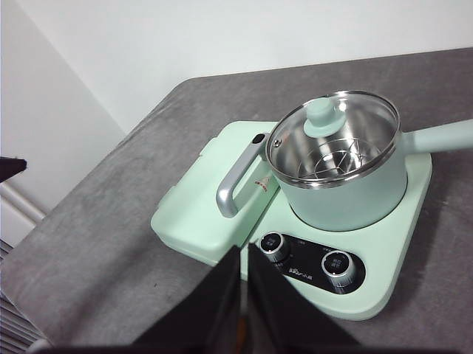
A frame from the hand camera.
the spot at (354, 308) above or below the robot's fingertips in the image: below
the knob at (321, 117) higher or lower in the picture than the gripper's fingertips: higher
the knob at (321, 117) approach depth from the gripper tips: 262 millimeters
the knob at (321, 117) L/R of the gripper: right
